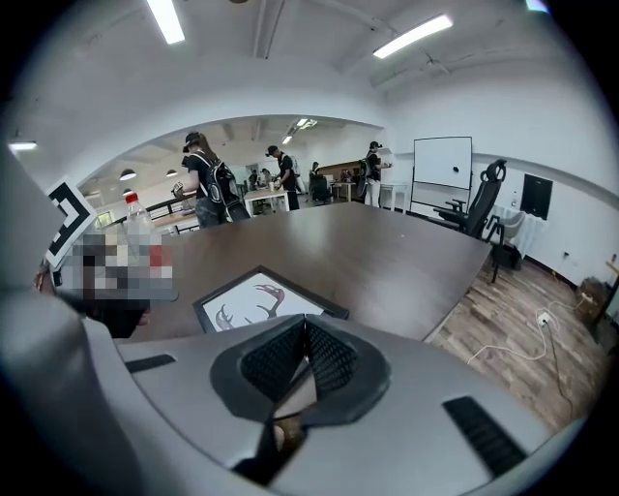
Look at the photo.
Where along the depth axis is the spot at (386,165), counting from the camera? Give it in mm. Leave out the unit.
2792
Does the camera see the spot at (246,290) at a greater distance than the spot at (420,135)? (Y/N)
N
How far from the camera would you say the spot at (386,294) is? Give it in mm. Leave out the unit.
209
